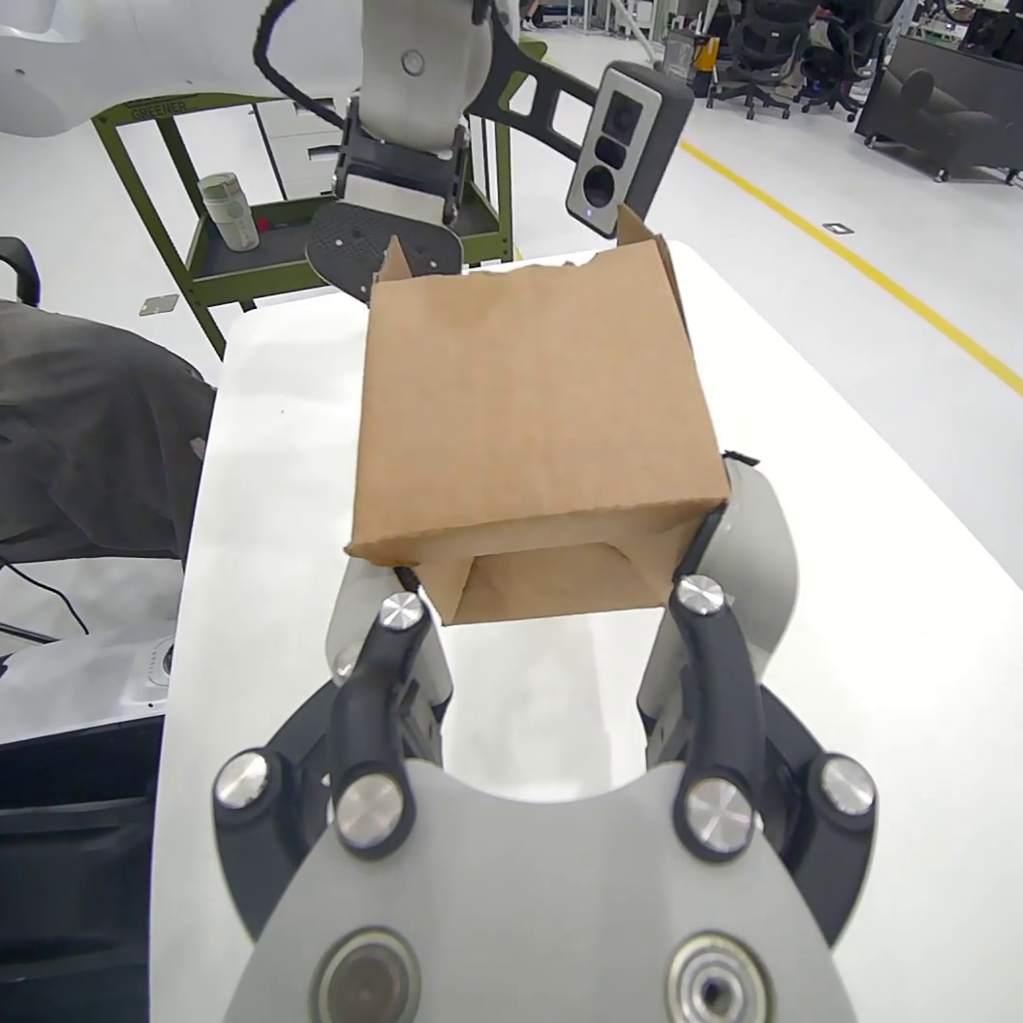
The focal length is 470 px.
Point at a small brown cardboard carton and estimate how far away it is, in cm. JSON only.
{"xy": [539, 459], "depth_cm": 9.1}
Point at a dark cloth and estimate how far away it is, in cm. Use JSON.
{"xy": [82, 424], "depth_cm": 48.3}
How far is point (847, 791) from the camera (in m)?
0.065
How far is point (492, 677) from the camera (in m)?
0.300
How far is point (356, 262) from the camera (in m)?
0.184
